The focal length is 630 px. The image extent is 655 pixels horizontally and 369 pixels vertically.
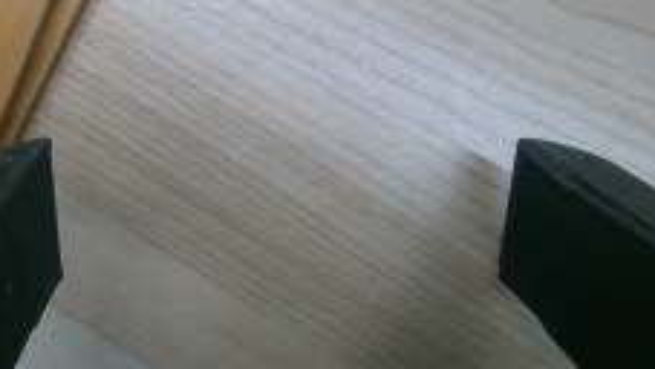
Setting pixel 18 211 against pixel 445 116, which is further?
pixel 445 116

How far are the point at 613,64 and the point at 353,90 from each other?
0.045 m

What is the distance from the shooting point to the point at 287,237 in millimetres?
113

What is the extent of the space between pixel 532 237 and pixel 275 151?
0.147 feet

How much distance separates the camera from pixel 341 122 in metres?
0.113

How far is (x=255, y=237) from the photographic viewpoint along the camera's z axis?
11.2 cm

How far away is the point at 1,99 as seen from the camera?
0.103 metres

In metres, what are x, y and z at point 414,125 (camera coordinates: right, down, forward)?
(0.015, -0.011, 0.114)

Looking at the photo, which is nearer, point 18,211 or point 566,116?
point 18,211

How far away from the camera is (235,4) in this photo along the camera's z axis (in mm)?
113

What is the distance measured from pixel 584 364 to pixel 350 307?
41 millimetres

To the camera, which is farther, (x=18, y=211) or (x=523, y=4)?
(x=523, y=4)

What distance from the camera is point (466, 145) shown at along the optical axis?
0.115 meters

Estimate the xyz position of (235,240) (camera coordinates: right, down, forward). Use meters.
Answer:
(-0.017, 0.010, 0.112)

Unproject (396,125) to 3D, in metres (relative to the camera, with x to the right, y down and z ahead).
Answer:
(0.012, -0.011, 0.114)

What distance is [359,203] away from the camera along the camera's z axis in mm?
113

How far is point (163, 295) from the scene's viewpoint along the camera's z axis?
111mm

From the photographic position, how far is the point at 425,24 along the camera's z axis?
4.51 inches

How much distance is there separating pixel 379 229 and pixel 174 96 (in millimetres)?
44
